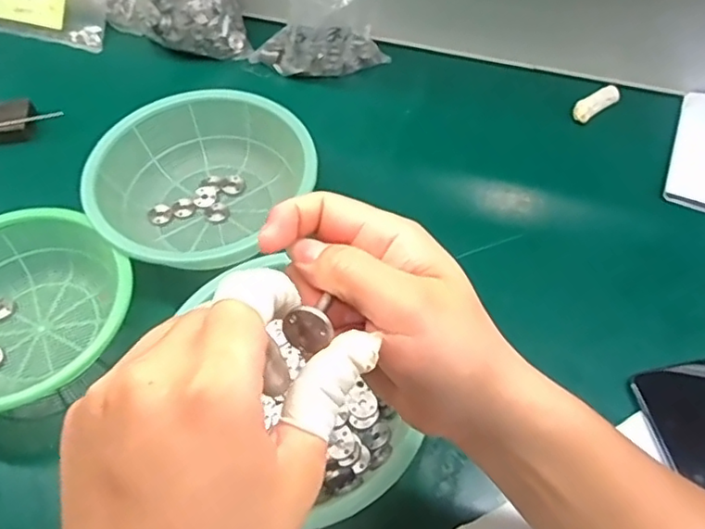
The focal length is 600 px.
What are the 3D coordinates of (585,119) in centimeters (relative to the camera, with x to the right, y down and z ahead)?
(24.3, -15.1, 60.3)

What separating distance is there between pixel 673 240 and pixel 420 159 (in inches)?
9.81

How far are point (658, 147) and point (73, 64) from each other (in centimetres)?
65.5

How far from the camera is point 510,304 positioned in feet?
1.702

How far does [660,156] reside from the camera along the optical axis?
58.7 centimetres

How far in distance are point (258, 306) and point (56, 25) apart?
62.8cm

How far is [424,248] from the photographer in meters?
0.267

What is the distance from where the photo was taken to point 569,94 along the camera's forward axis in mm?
627

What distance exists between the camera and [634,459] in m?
0.290

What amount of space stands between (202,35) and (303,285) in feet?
1.571

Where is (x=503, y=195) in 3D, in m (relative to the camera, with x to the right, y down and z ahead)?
(0.147, -0.067, 0.569)

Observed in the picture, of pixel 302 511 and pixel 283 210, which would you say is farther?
pixel 283 210

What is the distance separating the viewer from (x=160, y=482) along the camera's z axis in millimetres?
191

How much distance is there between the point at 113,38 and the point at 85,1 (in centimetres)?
5.0

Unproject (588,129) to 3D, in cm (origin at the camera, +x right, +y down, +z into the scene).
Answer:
(24.6, -14.2, 60.4)

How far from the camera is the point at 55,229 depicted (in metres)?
0.511

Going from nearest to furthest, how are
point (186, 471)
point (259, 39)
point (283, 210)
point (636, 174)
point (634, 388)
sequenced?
point (186, 471)
point (283, 210)
point (634, 388)
point (636, 174)
point (259, 39)

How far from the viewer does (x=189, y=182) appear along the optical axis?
0.582 meters

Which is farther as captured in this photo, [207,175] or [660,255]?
[207,175]

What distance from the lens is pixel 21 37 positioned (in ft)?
2.336

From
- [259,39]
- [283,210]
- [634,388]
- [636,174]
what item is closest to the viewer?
[283,210]

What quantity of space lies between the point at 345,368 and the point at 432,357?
0.036m

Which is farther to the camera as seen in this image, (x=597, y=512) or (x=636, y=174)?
(x=636, y=174)
